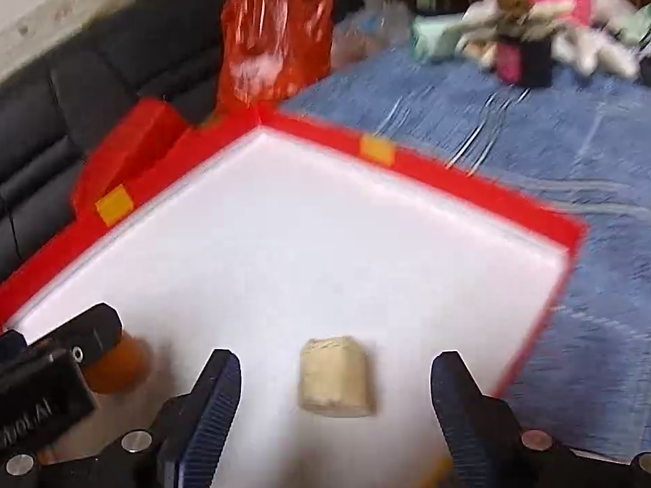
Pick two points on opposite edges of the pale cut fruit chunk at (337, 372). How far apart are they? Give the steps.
True span ≈ 3.3 cm
Endpoints: (337, 337), (337, 417)
Apparent span = 417 - 337 = 80 px
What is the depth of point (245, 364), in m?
0.19
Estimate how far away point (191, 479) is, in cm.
7.0
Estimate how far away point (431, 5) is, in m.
1.48
